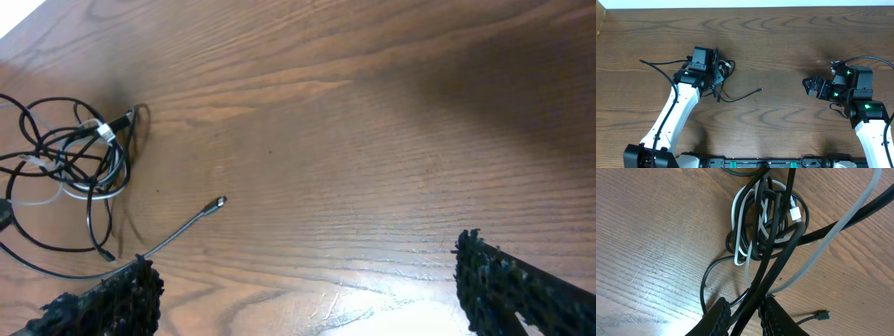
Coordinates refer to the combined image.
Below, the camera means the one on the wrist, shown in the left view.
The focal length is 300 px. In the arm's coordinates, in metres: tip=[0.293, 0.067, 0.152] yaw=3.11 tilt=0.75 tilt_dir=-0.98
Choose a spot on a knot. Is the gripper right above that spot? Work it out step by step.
Knot: pixel (73, 159)
Spot straight below the gripper: (396, 240)
Error right in the picture: about -0.384 m
Error up in the picture: about 0.088 m
Picture right, in the arm's axes = (cos(yaw), sin(yaw)) = (cos(3.11), sin(3.11)) = (-1.000, 0.032)
Picture up, in the arm's axes = (-sin(yaw), cos(yaw)) = (-0.032, -1.000)
Move = error right * picture right + error up * picture up = -0.384 * (-1.000, 0.032) + 0.088 * (-0.032, -1.000) = (0.381, -0.100) m
Target = tip + move = (0.293, 0.067) + (0.381, -0.100) = (0.674, -0.033) m
Distance to move = sqrt(0.381^2 + (-0.100)^2) = 0.394 m
Lined up (within 0.02 m)? 0.394 >= 0.02, so no
